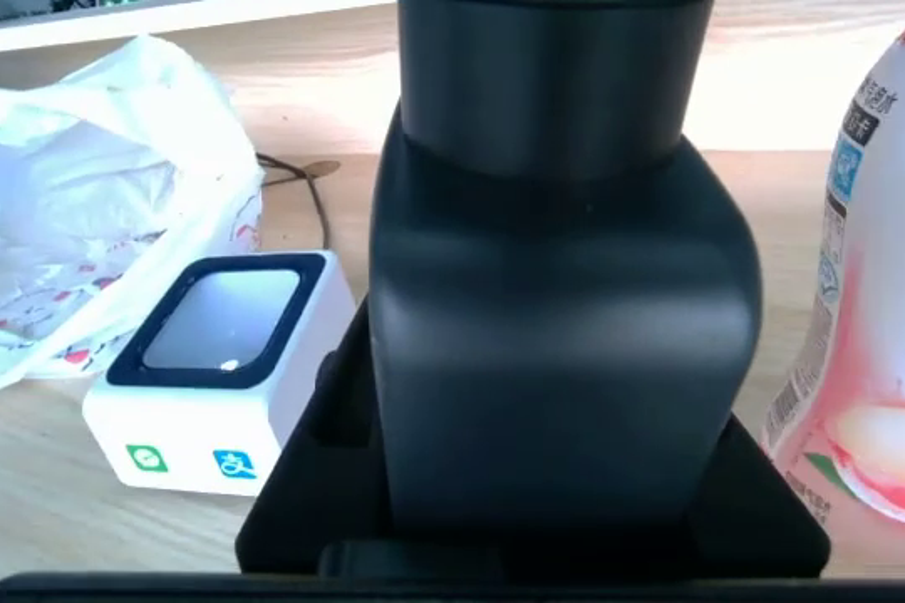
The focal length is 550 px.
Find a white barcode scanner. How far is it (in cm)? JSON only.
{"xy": [196, 401], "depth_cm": 24.2}
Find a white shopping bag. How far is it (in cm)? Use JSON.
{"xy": [96, 173], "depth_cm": 56.8}
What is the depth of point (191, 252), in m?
0.379
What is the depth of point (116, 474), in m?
0.301
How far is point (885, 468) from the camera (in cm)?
16.9
